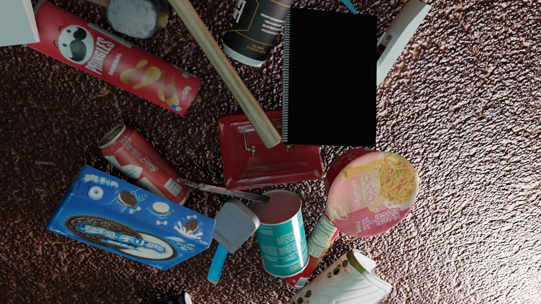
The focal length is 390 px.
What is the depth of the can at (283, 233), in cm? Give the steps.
Edges: (274, 189), (291, 276)
Actual span across the line of sight ≈ 17.4 cm
Span in pixels = sqrt((291 - 274)^2 + (276 - 189)^2) = 89 px
Distance = focal length * actual span / span in pixels = 390 * 17.4 / 89 = 76.2 cm
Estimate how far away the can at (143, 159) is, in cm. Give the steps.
Edges: (109, 130), (182, 205)
Actual span across the line of sight ≈ 18.0 cm
Span in pixels = sqrt((182 - 109)^2 + (205 - 130)^2) = 105 px
Distance = focal length * actual span / span in pixels = 390 * 18.0 / 105 = 66.9 cm
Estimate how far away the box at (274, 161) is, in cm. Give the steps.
Edges: (220, 149), (319, 149)
Actual span across the line of sight ≈ 16.9 cm
Span in pixels = 319 - 220 = 99 px
Distance = focal length * actual span / span in pixels = 390 * 16.9 / 99 = 66.6 cm
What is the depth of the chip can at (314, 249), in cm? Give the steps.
Edges: (330, 220), (290, 286)
Actual span across the line of sight ≈ 16.6 cm
Span in pixels = sqrt((330 - 290)^2 + (286 - 220)^2) = 77 px
Distance = focal length * actual span / span in pixels = 390 * 16.6 / 77 = 84.1 cm
